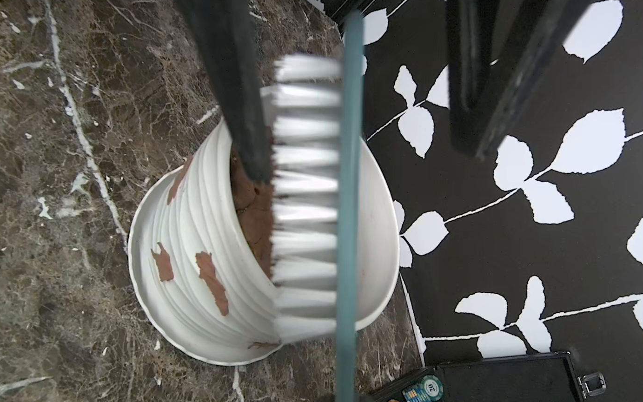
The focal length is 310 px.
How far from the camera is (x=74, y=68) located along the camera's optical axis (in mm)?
338

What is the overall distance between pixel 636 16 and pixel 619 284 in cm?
35.3

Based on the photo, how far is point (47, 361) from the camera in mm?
242

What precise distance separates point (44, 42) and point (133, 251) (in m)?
0.209

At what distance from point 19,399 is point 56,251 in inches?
4.08

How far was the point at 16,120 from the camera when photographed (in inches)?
11.39

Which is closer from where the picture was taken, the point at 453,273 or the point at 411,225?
the point at 453,273

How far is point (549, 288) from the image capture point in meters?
0.469

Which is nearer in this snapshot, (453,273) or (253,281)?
(253,281)

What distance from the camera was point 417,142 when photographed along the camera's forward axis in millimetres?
665

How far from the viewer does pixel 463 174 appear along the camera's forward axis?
1.933 feet

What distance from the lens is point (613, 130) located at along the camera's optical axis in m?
0.438

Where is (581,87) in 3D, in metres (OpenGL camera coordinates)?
(0.401, 0.161, -0.471)

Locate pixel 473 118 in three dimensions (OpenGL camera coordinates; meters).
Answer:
(0.044, 0.022, -0.090)

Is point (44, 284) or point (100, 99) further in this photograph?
point (100, 99)

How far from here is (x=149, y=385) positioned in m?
0.277

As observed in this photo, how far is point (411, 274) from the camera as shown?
2.118 feet

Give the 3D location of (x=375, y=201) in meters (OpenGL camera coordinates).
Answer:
(0.062, -0.002, -0.347)

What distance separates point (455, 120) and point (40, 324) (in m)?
0.319

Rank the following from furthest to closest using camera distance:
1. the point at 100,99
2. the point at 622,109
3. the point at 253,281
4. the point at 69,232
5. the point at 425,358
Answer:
the point at 425,358, the point at 622,109, the point at 100,99, the point at 69,232, the point at 253,281

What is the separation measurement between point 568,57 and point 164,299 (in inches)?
25.12

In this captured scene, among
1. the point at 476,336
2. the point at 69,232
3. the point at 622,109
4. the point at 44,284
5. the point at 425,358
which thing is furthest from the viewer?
the point at 425,358

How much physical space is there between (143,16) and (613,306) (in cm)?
72.7
